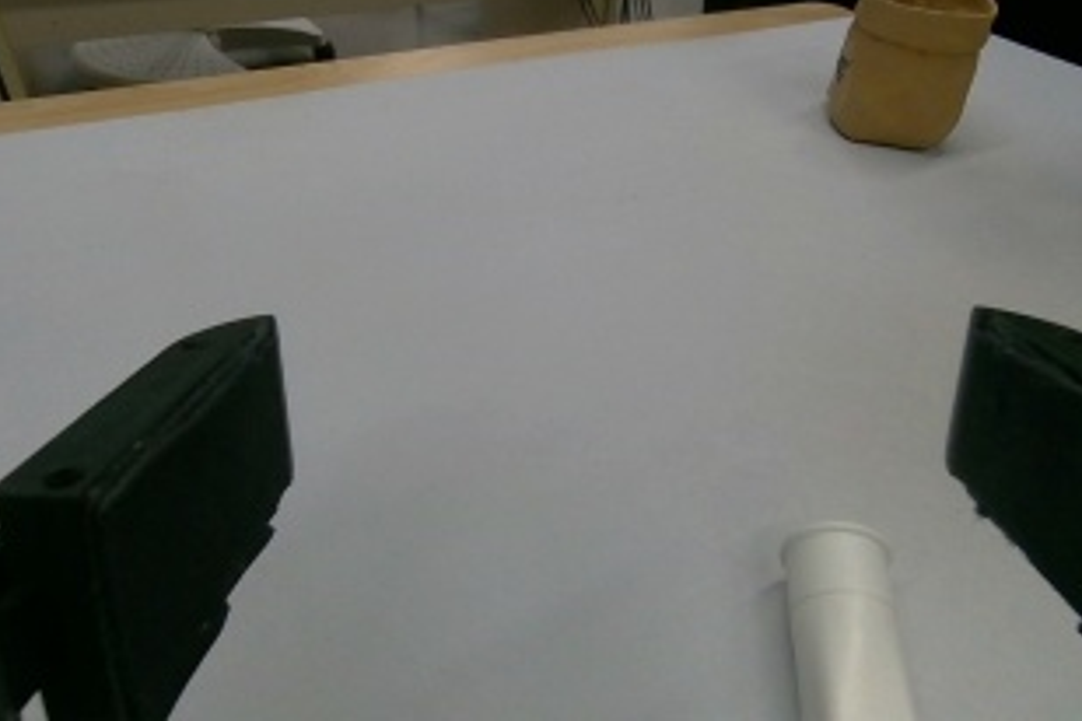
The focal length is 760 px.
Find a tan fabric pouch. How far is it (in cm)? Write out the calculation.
Position in the image: (912, 54)
Endpoints: (844, 39), (970, 83)
Apparent size = √((970 - 844)² + (83 - 39)²) = 133 px
Actual size ≈ 6.8 cm
Distance = focal length × actual size / apparent size = 760 × 6.8 / 133 = 38.9 cm
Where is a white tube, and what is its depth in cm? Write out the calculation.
Position in the image: (849, 624)
Endpoints: (787, 631), (895, 618)
Apparent size = √((895 - 787)² + (631 - 618)²) = 109 px
Actual size ≈ 2.4 cm
Distance = focal length × actual size / apparent size = 760 × 2.4 / 109 = 16.7 cm
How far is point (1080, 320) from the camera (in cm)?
30.3
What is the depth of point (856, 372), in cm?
27.1
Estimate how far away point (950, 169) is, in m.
0.404
